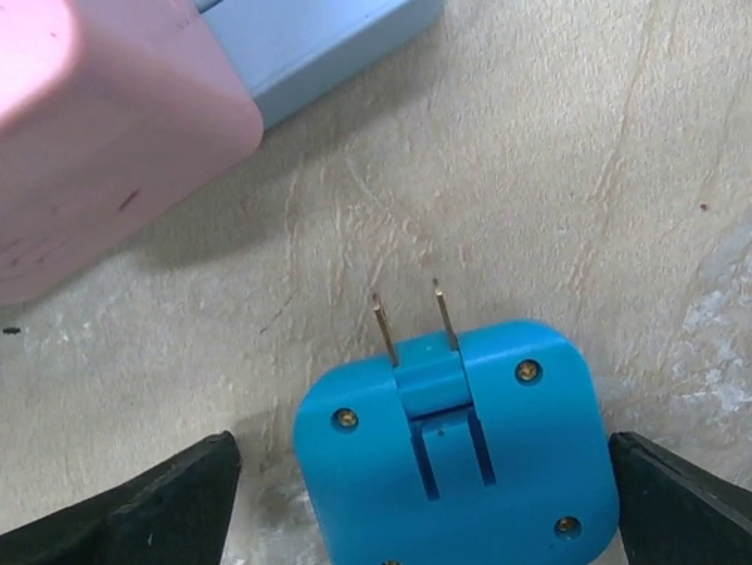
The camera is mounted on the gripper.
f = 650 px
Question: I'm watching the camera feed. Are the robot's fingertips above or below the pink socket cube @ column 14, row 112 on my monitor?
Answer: below

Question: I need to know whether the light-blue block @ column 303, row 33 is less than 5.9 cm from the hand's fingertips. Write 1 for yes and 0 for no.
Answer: 0

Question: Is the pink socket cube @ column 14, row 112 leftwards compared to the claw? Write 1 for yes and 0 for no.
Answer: 1

